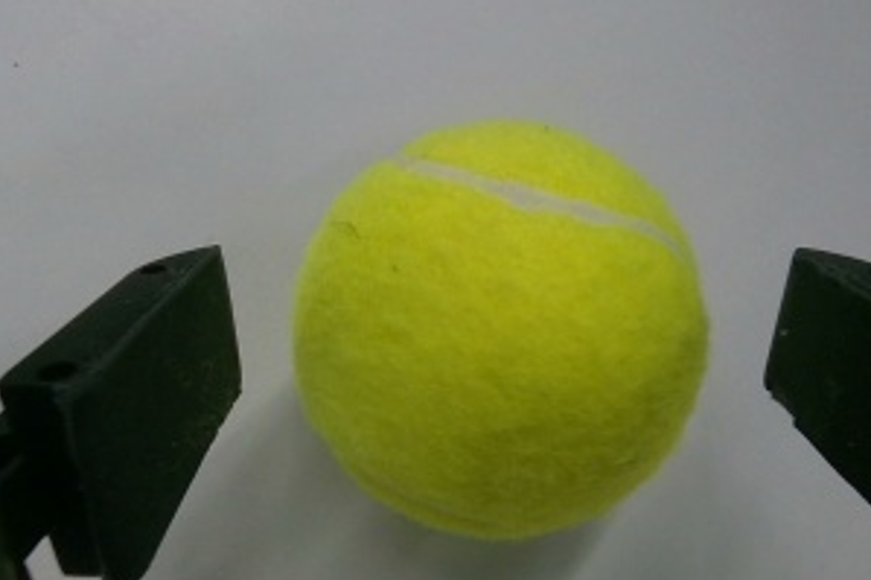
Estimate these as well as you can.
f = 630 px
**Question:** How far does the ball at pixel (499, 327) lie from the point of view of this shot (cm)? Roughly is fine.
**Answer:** Roughly 8 cm from the viewpoint.

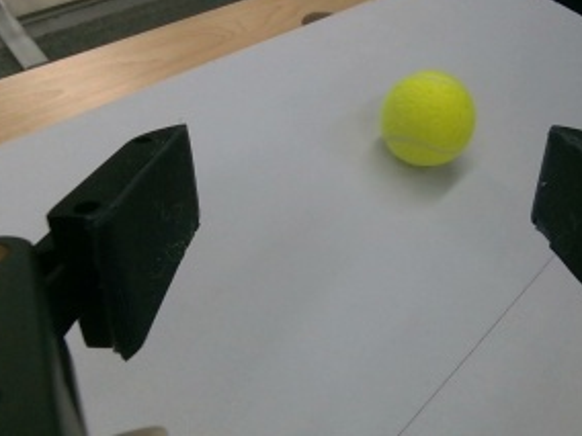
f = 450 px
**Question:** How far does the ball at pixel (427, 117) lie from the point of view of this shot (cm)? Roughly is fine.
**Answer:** Roughly 29 cm from the viewpoint.

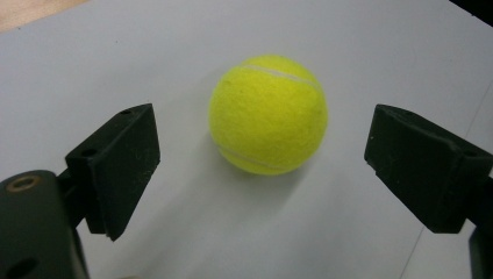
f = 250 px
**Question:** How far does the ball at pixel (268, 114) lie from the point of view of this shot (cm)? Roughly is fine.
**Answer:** Roughly 11 cm from the viewpoint.

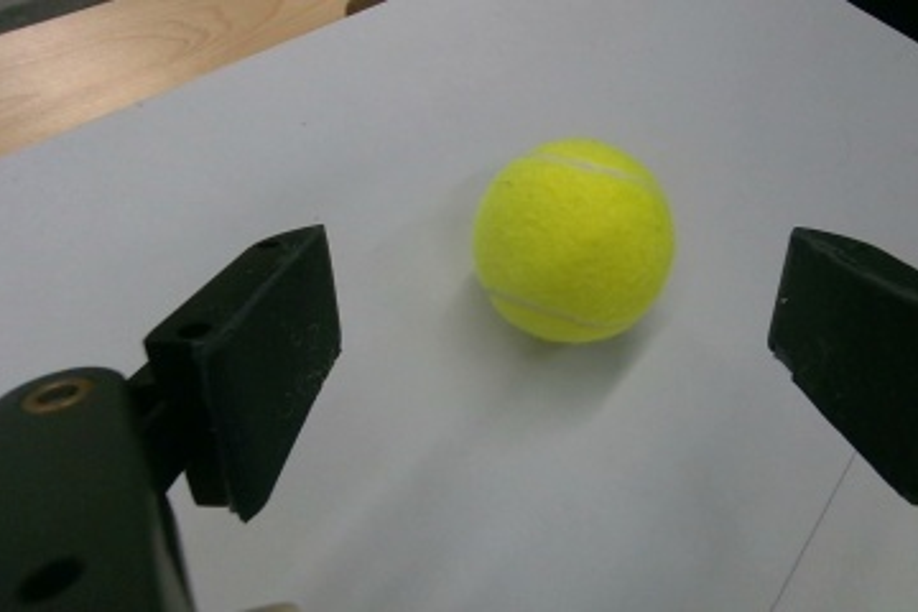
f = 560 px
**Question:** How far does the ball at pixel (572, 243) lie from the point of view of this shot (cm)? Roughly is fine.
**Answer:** Roughly 16 cm from the viewpoint.

